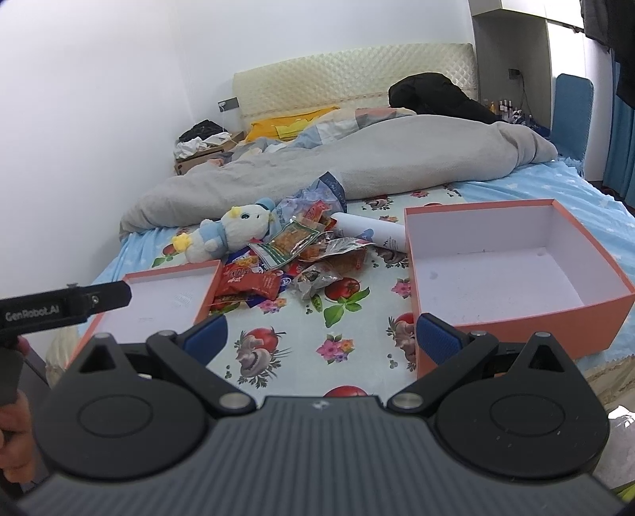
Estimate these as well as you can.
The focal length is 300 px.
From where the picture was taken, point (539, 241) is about 20.0 inches away.
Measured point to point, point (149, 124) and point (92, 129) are 21.0 inches apart.
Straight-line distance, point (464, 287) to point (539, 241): 9.0 inches.
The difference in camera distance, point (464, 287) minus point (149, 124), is -44.4 inches.
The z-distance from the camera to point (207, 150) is 74.7 inches.
